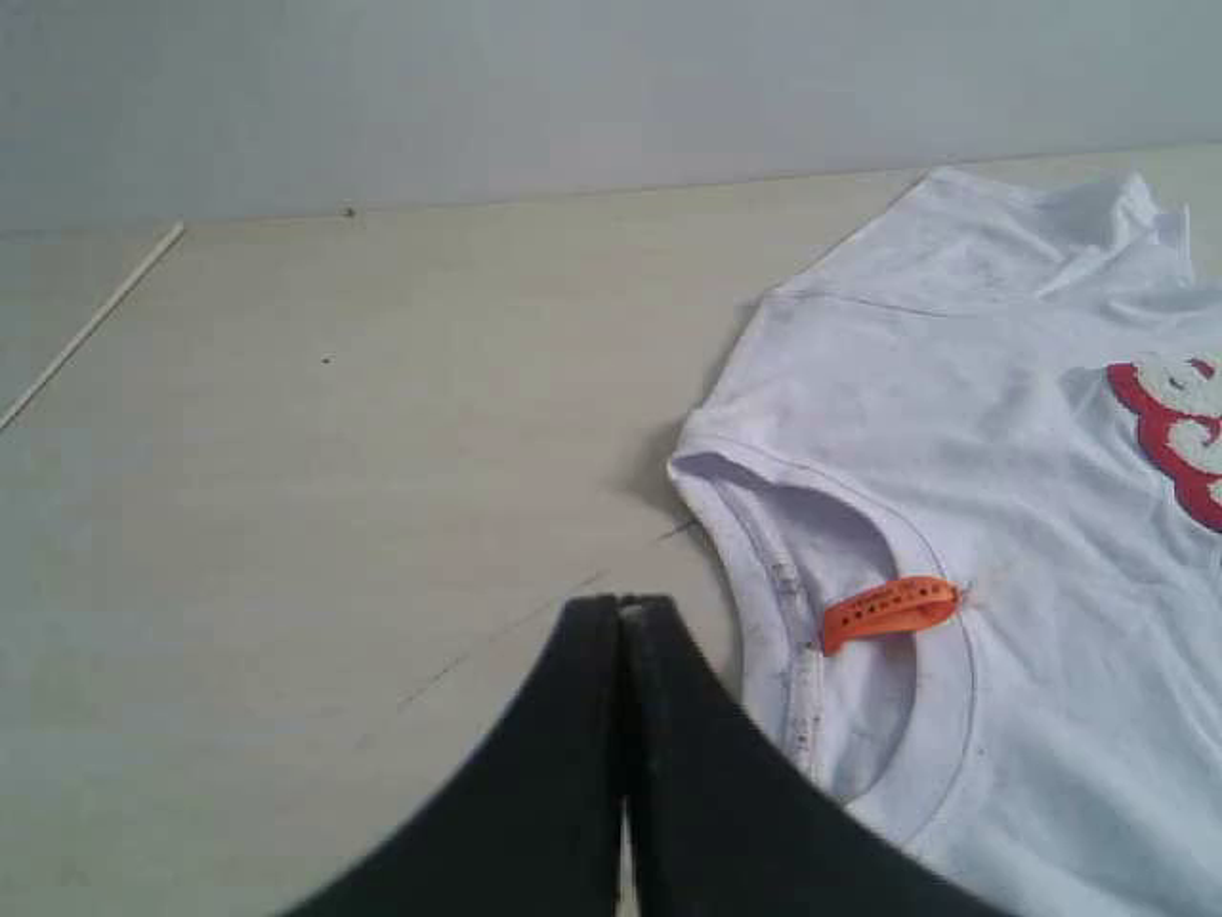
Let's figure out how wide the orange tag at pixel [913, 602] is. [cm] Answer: 1.5 cm
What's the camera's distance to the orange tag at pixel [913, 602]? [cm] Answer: 32.3 cm
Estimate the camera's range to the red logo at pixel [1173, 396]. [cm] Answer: 41.3 cm
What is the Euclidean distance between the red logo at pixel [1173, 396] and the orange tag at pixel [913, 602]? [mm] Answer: 182 mm
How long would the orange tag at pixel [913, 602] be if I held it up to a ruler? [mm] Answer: 49 mm
